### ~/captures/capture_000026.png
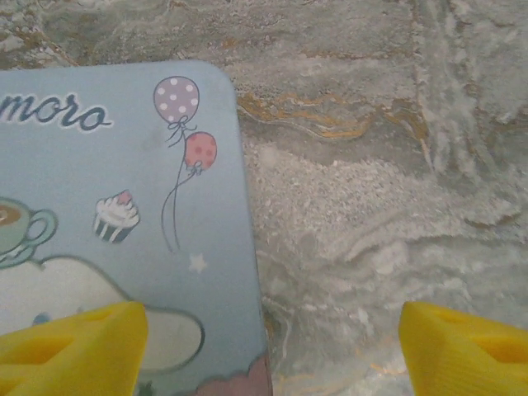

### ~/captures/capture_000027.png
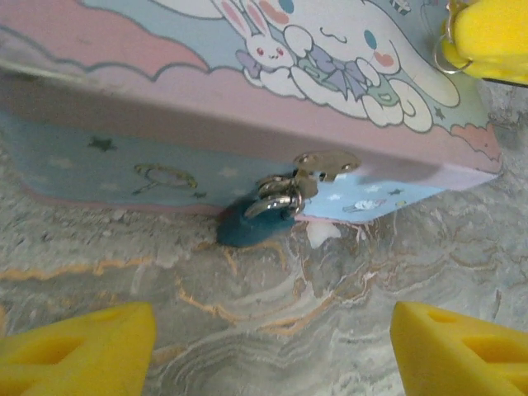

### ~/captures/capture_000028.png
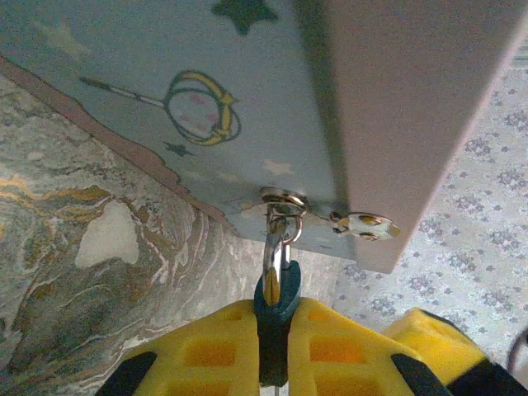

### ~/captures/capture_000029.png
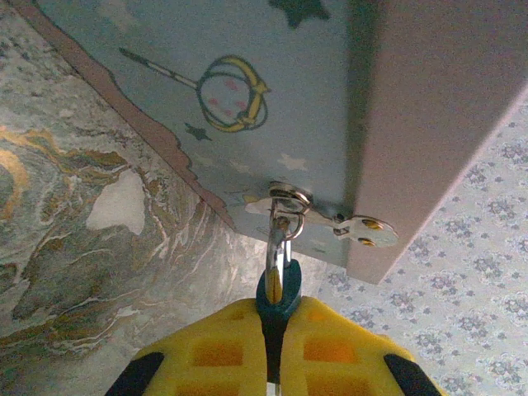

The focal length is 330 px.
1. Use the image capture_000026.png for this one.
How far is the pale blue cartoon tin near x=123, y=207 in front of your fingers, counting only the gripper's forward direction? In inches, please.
0.9 inches
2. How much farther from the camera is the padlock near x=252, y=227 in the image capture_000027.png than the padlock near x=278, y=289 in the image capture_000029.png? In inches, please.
1.7 inches
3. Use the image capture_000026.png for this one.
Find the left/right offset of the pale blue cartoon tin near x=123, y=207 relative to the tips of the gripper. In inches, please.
1.9 inches to the left
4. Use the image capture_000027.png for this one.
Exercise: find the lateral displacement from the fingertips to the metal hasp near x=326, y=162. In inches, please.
0.6 inches to the right
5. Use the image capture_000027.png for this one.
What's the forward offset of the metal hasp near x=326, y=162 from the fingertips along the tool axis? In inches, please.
0.9 inches
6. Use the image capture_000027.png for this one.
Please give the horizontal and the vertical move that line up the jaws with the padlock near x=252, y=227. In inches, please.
0.3 inches to the left, 0.3 inches up
